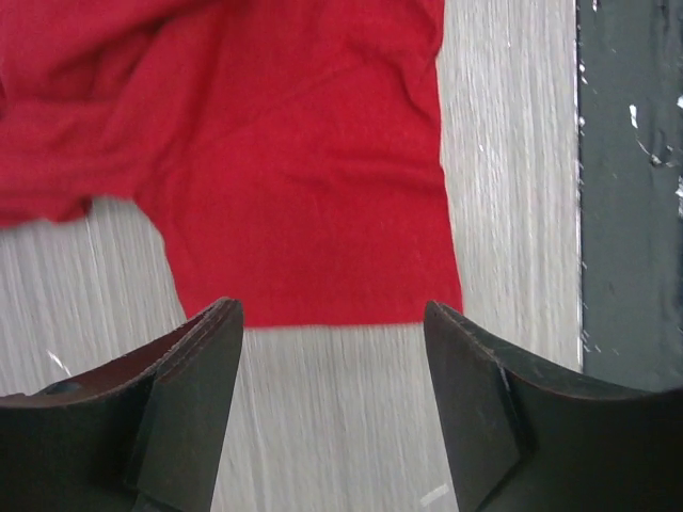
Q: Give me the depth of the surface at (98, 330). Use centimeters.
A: 30.5 centimeters
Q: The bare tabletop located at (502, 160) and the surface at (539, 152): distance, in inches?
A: 0.9 inches
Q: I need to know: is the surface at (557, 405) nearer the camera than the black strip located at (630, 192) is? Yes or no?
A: yes
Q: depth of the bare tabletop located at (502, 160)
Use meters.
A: 0.261 meters
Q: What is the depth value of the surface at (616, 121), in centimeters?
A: 25.1 centimeters
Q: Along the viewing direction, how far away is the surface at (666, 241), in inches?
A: 10.1 inches
